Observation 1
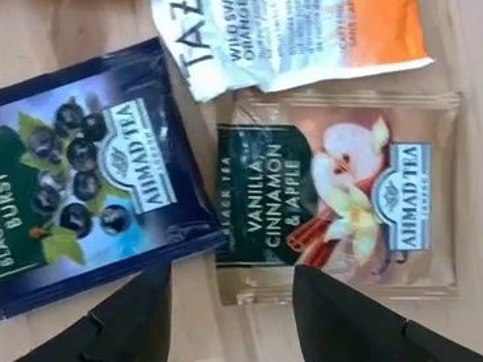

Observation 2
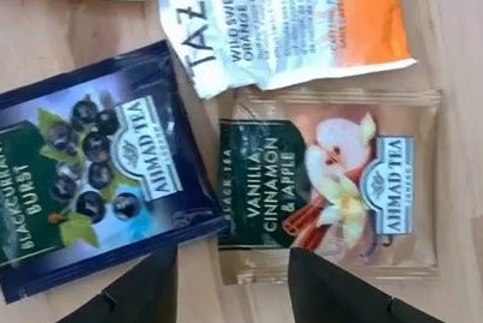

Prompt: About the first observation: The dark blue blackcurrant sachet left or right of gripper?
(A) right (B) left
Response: B

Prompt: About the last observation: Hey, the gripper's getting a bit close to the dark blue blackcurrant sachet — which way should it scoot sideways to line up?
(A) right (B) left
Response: B

